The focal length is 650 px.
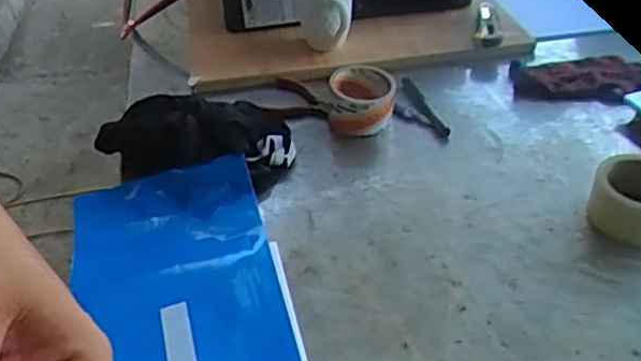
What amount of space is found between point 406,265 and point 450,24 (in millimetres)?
551

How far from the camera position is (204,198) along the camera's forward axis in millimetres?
733

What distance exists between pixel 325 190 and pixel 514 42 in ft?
1.359

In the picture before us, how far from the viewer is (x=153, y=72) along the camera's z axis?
1.001 meters

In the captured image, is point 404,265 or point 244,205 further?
point 244,205

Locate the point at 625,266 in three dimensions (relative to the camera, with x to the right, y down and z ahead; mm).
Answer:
(298, 84, 627)

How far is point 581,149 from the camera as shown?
2.532 ft

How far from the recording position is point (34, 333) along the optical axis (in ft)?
0.830

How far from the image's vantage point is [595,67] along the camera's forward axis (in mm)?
905

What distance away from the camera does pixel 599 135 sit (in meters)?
0.794

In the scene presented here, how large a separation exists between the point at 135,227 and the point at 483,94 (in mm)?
479

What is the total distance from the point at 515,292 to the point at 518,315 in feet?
0.083

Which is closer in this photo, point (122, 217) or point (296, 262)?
point (296, 262)

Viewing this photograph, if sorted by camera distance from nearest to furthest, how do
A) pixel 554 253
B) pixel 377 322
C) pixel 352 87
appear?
pixel 377 322 → pixel 554 253 → pixel 352 87

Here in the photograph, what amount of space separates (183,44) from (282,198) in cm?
47.0

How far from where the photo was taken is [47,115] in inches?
91.44

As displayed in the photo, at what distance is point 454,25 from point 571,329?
62.0 cm

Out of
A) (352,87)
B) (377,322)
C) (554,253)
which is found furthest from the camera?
(352,87)

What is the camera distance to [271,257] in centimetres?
66.7

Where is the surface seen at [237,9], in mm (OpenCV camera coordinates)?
(-130, -270, 1022)

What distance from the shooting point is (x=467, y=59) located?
946mm

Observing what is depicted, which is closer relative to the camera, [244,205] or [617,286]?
[617,286]

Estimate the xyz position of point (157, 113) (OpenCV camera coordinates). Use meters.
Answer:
(-0.201, -0.083, 0.800)
